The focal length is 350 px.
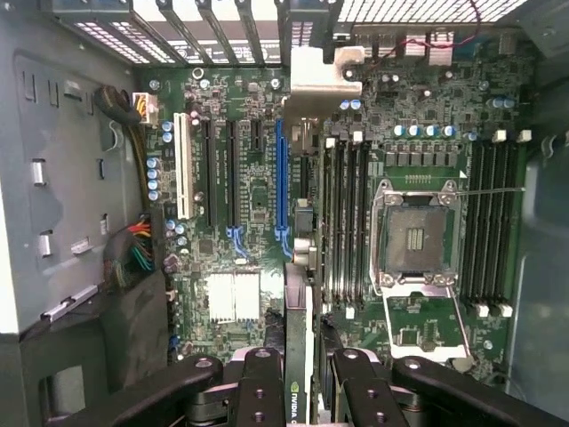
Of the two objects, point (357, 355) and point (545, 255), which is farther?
point (545, 255)

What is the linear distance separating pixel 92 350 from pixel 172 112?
190 millimetres

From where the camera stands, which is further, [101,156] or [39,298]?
[101,156]

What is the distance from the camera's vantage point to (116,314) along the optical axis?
214mm

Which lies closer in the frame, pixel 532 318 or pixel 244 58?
pixel 244 58

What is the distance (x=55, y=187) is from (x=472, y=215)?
1.013 ft

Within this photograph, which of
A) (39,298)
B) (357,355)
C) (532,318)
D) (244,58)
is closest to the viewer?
(357,355)

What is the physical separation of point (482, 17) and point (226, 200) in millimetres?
230

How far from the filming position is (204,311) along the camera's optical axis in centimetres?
31.8

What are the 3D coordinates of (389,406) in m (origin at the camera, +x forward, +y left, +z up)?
(0.077, -0.024, -0.042)

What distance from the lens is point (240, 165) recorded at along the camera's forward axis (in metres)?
0.30

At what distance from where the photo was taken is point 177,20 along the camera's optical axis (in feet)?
0.64

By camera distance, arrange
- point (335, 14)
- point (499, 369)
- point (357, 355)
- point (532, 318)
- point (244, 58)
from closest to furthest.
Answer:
point (357, 355)
point (335, 14)
point (244, 58)
point (532, 318)
point (499, 369)

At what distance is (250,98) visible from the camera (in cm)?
29.1

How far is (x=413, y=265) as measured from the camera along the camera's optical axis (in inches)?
12.06

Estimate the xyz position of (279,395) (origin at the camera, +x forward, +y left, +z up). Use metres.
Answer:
(0.083, 0.001, -0.042)

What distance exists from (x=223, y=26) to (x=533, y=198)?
27.6cm

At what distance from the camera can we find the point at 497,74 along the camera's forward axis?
284mm

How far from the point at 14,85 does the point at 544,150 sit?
35.2cm

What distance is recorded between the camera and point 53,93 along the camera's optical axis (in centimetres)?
19.3

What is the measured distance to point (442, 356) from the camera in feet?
0.89

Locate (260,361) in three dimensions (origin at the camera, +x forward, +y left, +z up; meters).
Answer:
(0.101, 0.007, -0.042)

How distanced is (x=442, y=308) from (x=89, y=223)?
0.29 metres
